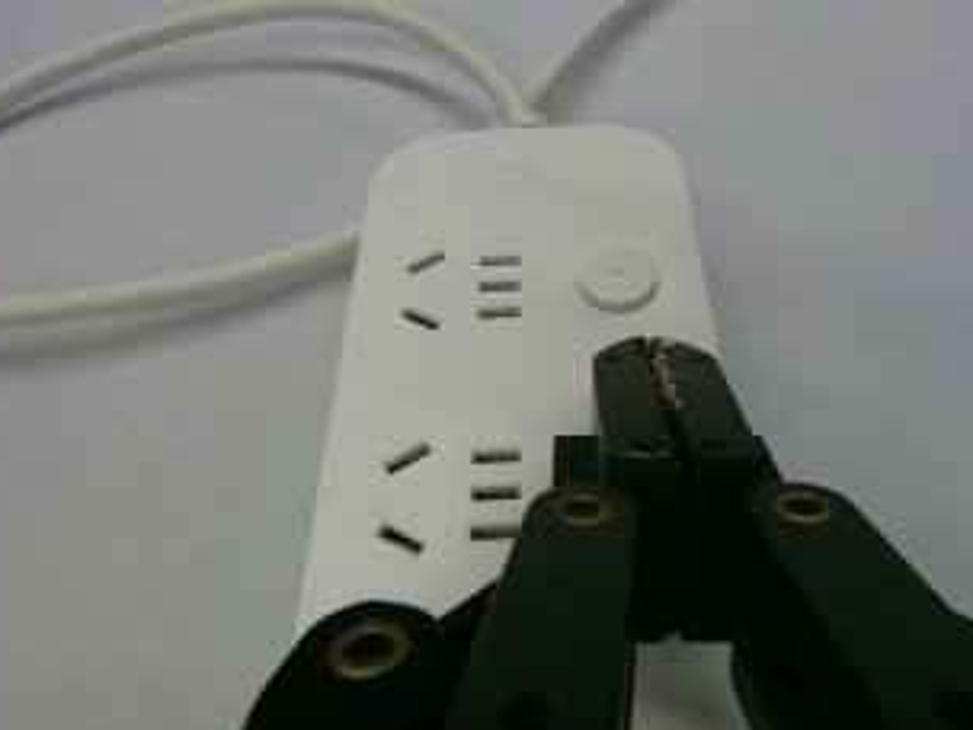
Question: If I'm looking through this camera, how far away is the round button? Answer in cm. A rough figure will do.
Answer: 12

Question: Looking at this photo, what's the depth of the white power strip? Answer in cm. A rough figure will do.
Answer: 12

